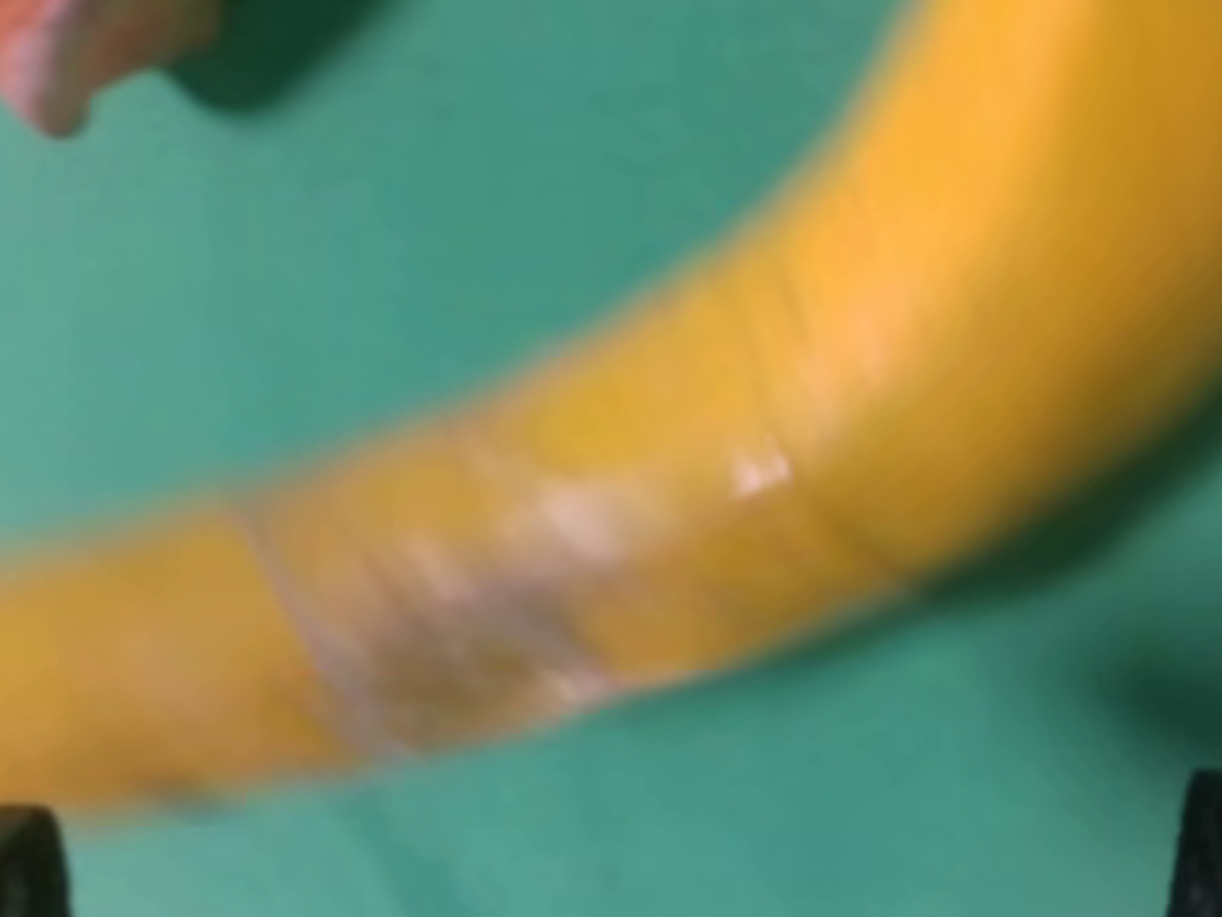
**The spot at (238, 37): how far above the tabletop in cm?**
0.0 centimeters

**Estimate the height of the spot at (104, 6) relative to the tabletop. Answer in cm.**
3.0 centimeters

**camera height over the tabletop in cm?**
13.9 centimeters

